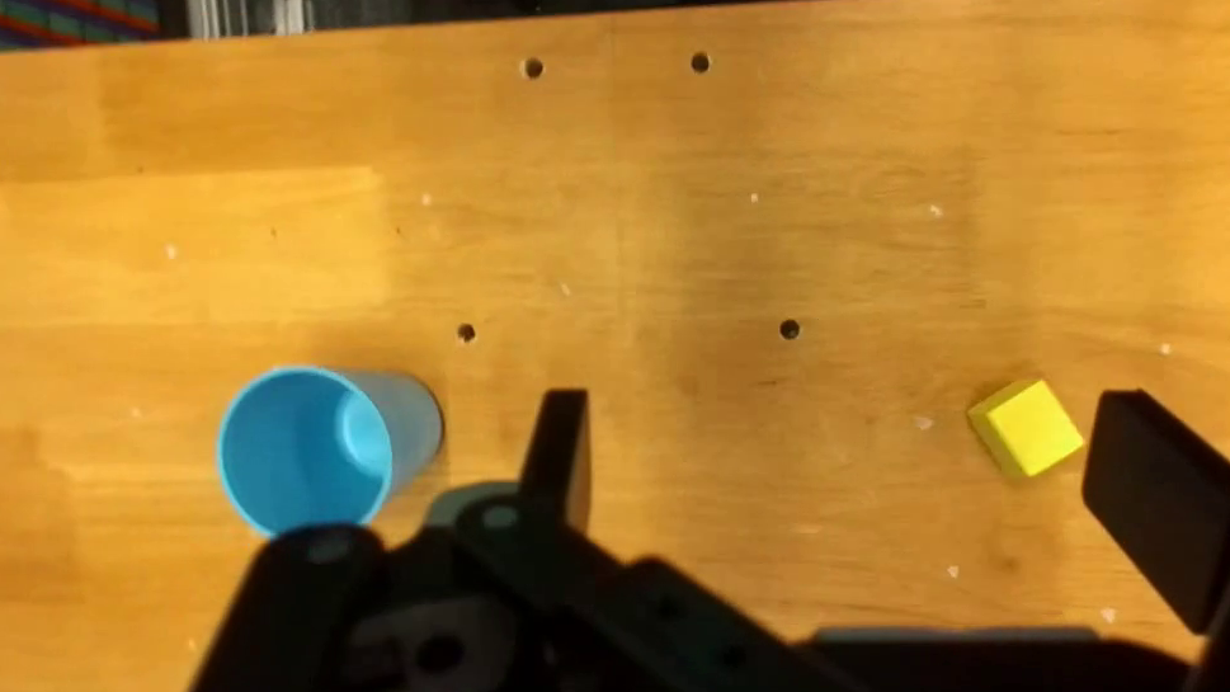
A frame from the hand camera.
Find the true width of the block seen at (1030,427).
The width of the block seen at (1030,427) is 3.9 centimetres.

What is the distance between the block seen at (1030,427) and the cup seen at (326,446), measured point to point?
Straight-line distance, the block seen at (1030,427) to the cup seen at (326,446): 35.2 centimetres.

